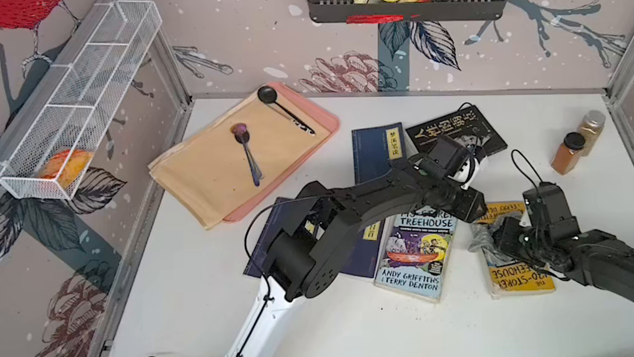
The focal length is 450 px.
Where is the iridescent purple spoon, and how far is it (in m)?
(241, 133), 1.136 m
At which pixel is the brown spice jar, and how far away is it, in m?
(566, 155), 1.017 m
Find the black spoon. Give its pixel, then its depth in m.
(267, 95), 1.214 m
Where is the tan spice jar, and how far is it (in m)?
(590, 125), 1.030 m
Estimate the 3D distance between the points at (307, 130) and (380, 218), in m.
0.539
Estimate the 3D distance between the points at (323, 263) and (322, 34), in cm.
71.7
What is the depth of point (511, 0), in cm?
109.8
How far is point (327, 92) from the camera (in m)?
1.271
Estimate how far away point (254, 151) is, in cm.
110.4
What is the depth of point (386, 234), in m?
0.955
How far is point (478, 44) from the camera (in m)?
1.184
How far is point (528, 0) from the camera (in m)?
1.094
